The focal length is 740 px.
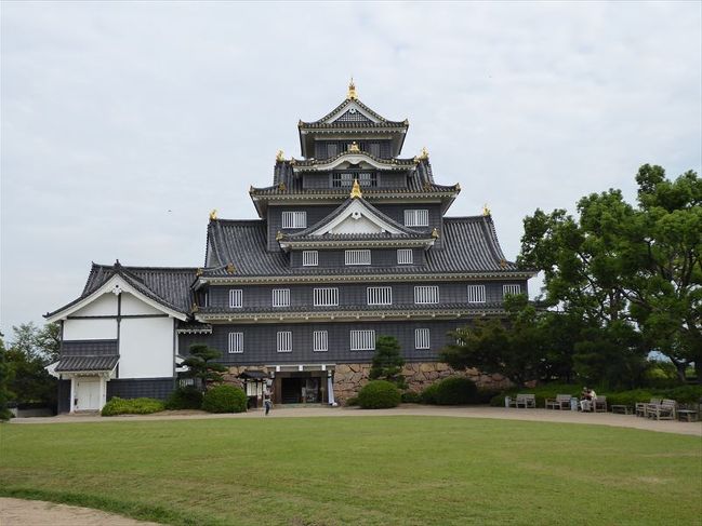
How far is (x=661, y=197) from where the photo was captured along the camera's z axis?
1229 inches

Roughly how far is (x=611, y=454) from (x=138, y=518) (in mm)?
11144

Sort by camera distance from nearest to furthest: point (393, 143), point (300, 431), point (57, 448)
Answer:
1. point (57, 448)
2. point (300, 431)
3. point (393, 143)

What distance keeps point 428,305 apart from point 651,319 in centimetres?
1705

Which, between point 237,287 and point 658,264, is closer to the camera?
point 658,264

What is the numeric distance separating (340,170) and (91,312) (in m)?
18.0

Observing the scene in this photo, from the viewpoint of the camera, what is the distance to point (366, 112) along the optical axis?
49.8m

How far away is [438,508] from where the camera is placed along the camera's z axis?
39.6 feet

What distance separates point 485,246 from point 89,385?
83.4ft

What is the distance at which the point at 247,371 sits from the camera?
4284 centimetres

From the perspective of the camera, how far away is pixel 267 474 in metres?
15.1

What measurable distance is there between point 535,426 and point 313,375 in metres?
21.5

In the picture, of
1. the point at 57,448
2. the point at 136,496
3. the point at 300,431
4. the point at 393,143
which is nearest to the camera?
the point at 136,496

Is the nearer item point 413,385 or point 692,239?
point 692,239

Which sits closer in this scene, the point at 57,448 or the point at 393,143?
the point at 57,448

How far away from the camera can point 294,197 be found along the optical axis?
4697 cm

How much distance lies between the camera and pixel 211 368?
38.7m

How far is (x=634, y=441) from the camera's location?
2029 cm

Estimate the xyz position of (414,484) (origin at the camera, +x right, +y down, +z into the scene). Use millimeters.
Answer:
(1208, 4196, 13931)

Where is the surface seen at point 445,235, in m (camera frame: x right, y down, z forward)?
(6.26, -1.80, 49.00)

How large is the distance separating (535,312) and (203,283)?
1959 cm

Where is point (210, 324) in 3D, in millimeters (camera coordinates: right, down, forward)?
(-8339, 3656, 43650)

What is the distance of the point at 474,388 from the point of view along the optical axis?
1607 inches
